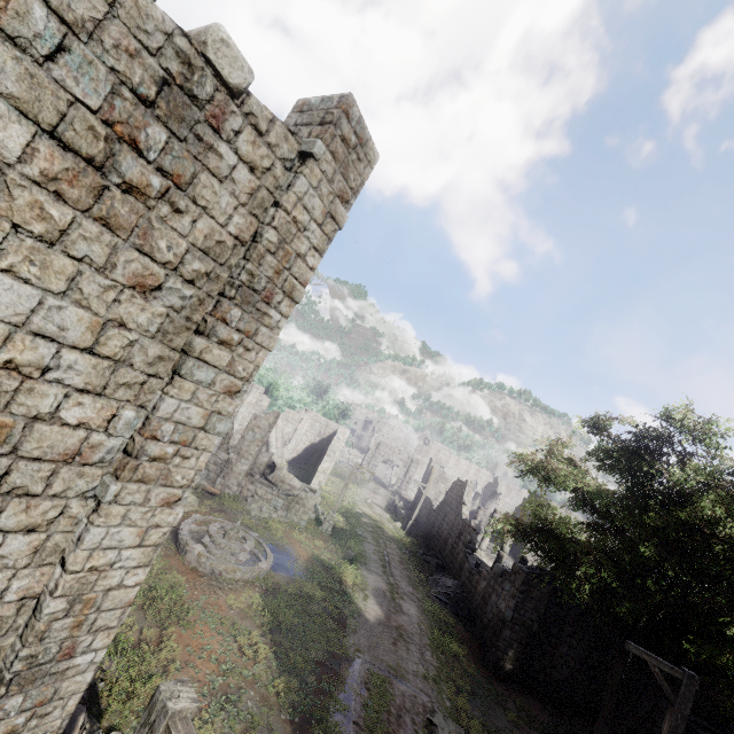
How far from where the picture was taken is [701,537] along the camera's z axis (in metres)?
11.6

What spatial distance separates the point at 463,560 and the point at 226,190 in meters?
26.8

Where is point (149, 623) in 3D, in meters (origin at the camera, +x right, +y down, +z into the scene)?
(-6.05, 7.13, 10.21)

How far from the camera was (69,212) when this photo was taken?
3994 millimetres

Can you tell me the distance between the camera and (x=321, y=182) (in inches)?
244

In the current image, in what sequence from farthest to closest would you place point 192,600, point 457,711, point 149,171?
point 457,711
point 192,600
point 149,171

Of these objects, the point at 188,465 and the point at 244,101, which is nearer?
the point at 244,101

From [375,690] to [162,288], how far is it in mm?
13524

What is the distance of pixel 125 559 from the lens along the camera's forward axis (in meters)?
5.57

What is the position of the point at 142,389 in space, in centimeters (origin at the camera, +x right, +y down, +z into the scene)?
(-322, 32, 528)

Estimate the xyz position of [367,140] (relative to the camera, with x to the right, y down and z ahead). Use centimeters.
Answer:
(1, -413, 669)

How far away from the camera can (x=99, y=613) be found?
18.0 ft

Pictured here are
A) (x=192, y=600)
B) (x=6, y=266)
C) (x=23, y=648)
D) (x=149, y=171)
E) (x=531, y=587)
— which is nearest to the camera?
(x=6, y=266)

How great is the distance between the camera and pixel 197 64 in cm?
446

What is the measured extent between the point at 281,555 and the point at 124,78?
18287 millimetres

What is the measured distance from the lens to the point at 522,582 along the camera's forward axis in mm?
17266

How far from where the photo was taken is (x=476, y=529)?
2669cm

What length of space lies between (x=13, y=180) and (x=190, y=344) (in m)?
2.53

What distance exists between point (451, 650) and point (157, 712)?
17414 millimetres

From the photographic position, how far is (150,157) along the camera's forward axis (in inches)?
173

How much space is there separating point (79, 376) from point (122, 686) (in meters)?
8.08

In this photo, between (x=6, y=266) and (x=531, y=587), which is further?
(x=531, y=587)

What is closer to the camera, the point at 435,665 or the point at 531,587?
the point at 435,665
